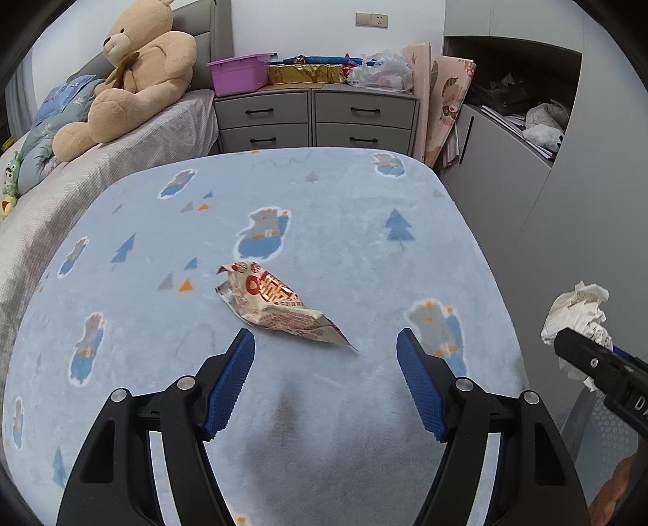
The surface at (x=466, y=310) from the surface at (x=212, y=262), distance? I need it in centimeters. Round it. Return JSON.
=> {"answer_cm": 25}
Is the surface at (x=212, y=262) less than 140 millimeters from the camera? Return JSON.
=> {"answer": false}
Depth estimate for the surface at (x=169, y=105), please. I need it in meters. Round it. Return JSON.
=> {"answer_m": 0.67}
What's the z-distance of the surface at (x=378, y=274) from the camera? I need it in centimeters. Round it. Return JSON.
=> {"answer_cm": 22}
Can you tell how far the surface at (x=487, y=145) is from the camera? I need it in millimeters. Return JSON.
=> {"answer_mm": 692}
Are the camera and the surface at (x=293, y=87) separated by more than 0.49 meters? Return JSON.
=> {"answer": true}
